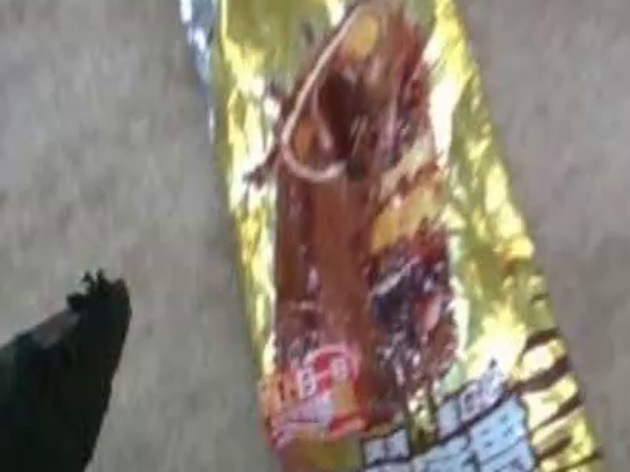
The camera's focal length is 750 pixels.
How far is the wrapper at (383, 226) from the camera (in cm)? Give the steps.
True size: about 7.1 cm
Edges: (239, 272), (511, 186)
Size in pixels = sqrt((511 - 239)^2 + (272 - 186)^2) = 285 px
Depth = focal length * true size / size in pixels = 750 * 7.1 / 285 = 18.7 cm
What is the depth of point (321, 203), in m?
0.194
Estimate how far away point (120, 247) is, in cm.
19.7
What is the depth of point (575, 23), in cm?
21.7
